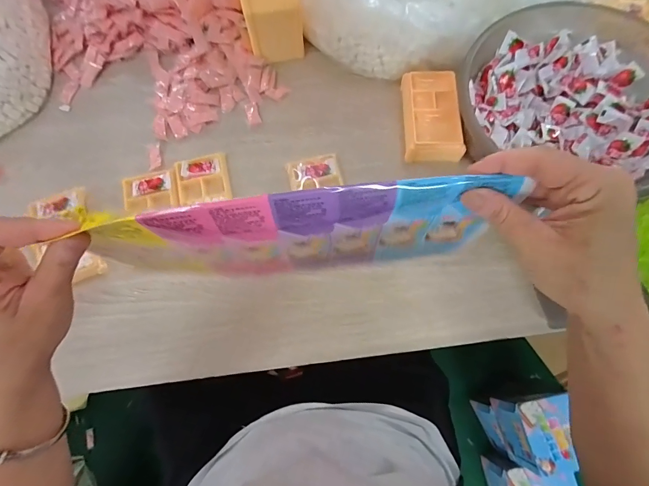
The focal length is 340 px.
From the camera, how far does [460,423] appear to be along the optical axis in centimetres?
100.5

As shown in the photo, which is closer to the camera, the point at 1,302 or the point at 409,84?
the point at 1,302

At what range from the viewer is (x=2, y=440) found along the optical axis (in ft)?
0.766

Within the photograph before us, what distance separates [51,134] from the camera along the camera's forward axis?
57.6 centimetres

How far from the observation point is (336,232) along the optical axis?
25.4 centimetres

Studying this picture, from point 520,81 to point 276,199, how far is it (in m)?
0.479

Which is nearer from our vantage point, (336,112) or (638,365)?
(638,365)

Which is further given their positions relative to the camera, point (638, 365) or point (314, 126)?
point (314, 126)

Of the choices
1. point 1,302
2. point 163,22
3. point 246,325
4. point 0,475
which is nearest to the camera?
point 1,302

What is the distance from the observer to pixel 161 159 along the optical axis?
0.534m

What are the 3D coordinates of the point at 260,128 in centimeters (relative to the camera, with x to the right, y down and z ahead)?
(-10.4, -18.5, 55.4)

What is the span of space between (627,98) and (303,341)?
57.1cm

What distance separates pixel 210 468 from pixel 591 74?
2.461 ft

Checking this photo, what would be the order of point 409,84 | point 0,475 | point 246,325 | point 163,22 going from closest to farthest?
point 0,475 < point 246,325 < point 409,84 < point 163,22

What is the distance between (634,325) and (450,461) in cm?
31.9

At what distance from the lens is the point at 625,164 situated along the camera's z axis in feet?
1.499

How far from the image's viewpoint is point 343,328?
44.4cm

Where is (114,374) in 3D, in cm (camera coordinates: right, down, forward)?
(-27.3, 17.1, 44.3)

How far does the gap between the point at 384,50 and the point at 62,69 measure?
56.6cm

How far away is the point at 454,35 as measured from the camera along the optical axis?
19.74 inches

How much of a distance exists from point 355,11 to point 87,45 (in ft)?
1.561

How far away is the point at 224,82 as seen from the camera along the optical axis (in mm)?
575

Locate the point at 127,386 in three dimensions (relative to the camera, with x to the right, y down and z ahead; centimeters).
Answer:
(-25.0, 18.3, 43.3)
